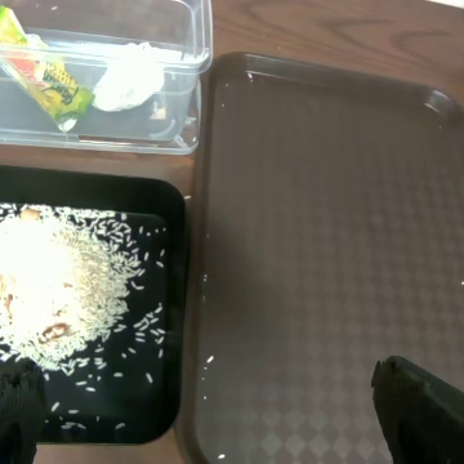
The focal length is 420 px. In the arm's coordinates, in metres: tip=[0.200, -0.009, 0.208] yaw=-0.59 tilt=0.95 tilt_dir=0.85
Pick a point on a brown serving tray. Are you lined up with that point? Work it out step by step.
Brown serving tray: pixel (351, 272)
Spot straight below the gripper: (146, 426)
Error right in the picture ≈ 0.168 m
Error up in the picture ≈ 0.125 m
Picture right, in the arm's axes = (cos(yaw), sin(yaw)) = (cos(-0.59), sin(-0.59)) = (0.831, -0.556)
Picture up, in the arm's axes = (-sin(yaw), cos(yaw)) = (0.556, 0.831)
Move = error right × picture right + error up × picture up = 0.168 × (0.831, -0.556) + 0.125 × (0.556, 0.831) = (0.209, 0.010) m
Target = tip + move = (0.200, -0.009) + (0.209, 0.010) = (0.409, 0.001) m
Distance to move = √(0.209² + 0.010²) = 0.209 m
Lined up (within 0.02 m)? 0.209 ≥ 0.02, so no
